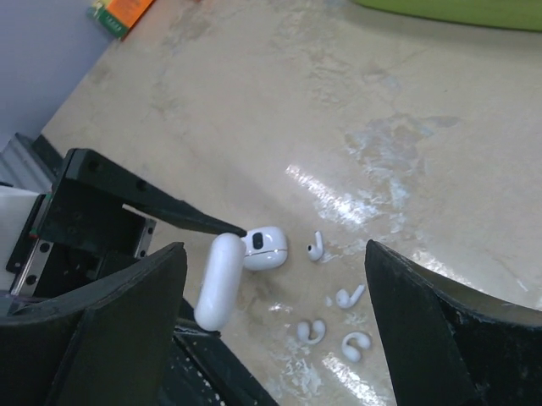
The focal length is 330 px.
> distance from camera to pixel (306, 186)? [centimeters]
Roughly 37.7 cm
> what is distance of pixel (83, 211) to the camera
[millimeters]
Roughly 216 mm
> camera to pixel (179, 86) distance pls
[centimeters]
Roughly 49.9 cm
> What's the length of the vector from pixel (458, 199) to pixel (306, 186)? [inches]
Roughly 6.0 in
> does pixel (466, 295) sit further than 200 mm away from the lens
No
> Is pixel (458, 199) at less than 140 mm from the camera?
No
